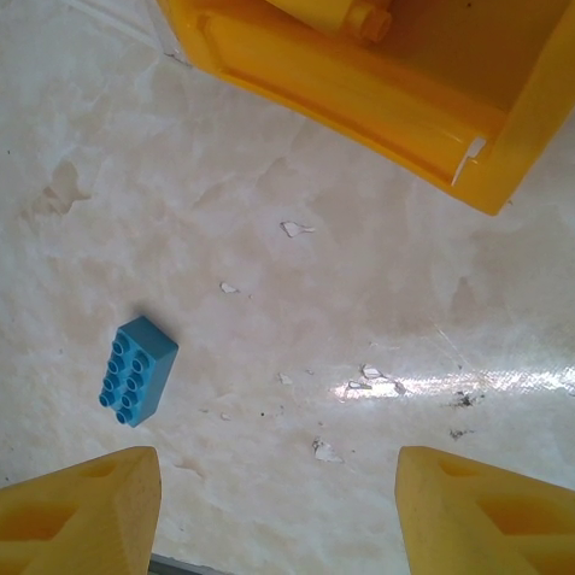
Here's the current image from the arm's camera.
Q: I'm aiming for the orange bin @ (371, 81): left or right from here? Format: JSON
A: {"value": "right"}
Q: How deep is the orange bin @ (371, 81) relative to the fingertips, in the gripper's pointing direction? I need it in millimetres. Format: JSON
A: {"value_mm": 74}
